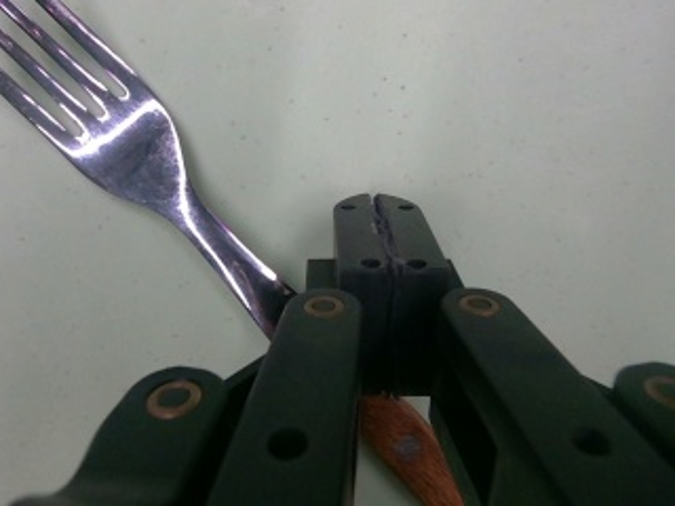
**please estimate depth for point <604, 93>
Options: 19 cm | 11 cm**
11 cm

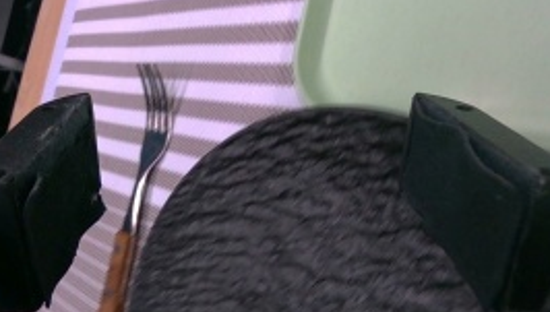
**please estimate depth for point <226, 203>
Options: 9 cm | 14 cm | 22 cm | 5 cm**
22 cm

